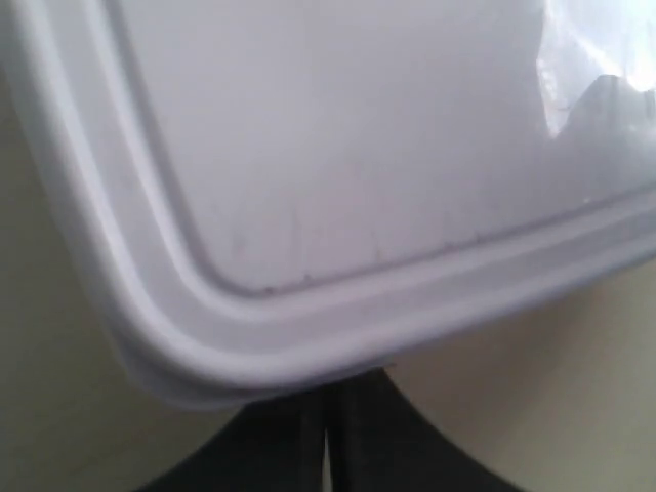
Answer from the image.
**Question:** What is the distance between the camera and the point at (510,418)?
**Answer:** 17.7 cm

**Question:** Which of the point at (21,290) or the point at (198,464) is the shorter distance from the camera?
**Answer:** the point at (198,464)

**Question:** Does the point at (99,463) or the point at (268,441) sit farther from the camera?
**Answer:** the point at (99,463)

